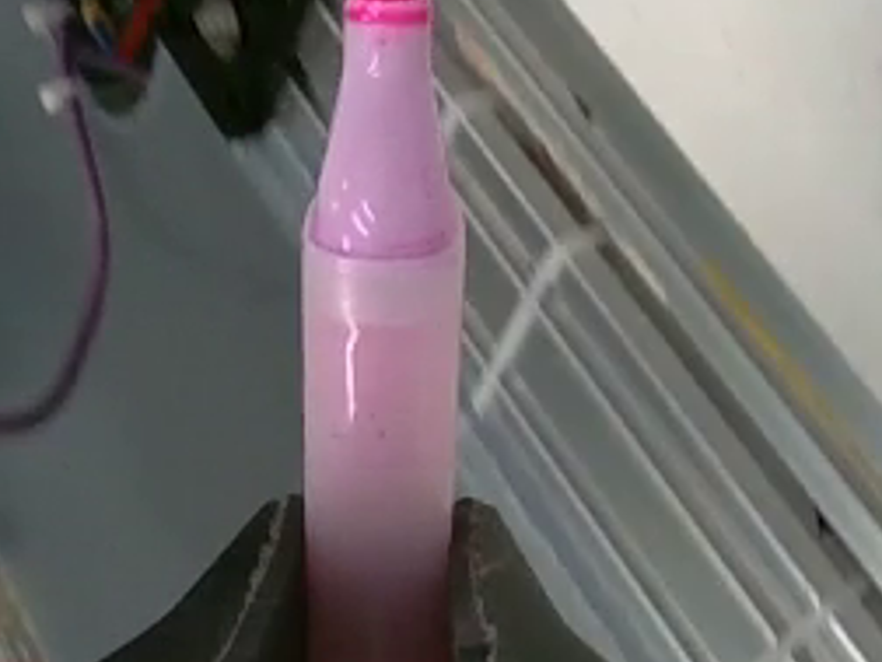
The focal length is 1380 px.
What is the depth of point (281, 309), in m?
0.438
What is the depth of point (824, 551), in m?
0.289
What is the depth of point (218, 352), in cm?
48.4
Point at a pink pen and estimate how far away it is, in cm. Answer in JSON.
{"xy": [383, 243], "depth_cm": 11.4}
